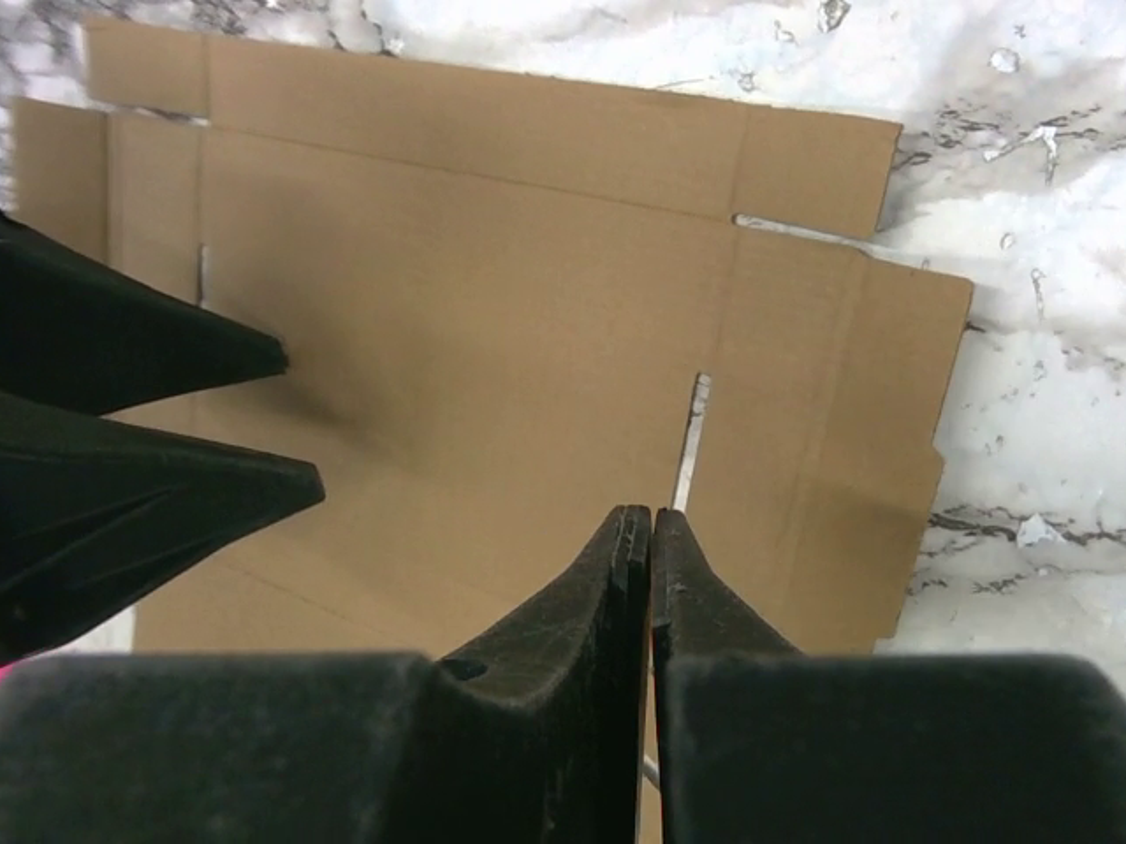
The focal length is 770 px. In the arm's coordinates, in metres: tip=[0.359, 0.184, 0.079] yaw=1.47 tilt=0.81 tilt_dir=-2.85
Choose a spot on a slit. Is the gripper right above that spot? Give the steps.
Slit: at (692, 440)
Where the gripper would land: (748, 465)
Offset right in the image ≈ -0.017 m
Offset up in the image ≈ 0.006 m
Image right, in the arm's axes = (cos(yaw), sin(yaw)) = (cos(1.47), sin(1.47)) = (0.101, 0.995)
Image up, in the arm's axes = (-sin(yaw), cos(yaw)) = (-0.995, 0.101)
Move = offset right × image right + offset up × image up = -0.017 × (0.101, 0.995) + 0.006 × (-0.995, 0.101) = (-0.008, -0.016) m
New position = tip + move = (0.359, 0.184) + (-0.008, -0.016) = (0.351, 0.168) m
Length of the move = √((-0.008)² + (-0.016)²) = 0.018 m
Lined up (within 0.02 m)? 0.018 < 0.02, so yes
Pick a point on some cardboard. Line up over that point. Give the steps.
Cardboard: at (491, 352)
Where the gripper would land: (748, 465)
Offset right in the image ≈ -0.081 m
Offset up in the image ≈ 0.030 m
Image right, in the arm's axes = (cos(yaw), sin(yaw)) = (cos(1.47), sin(1.47)) = (0.101, 0.995)
Image up, in the arm's axes = (-sin(yaw), cos(yaw)) = (-0.995, 0.101)
Move = offset right × image right + offset up × image up = -0.081 × (0.101, 0.995) + 0.030 × (-0.995, 0.101) = (-0.038, -0.078) m
New position = tip + move = (0.359, 0.184) + (-0.038, -0.078) = (0.321, 0.106) m
Length of the move = √((-0.038)² + (-0.078)²) = 0.087 m
Lined up already (within 0.02 m)? 0.087 ≥ 0.02, so no
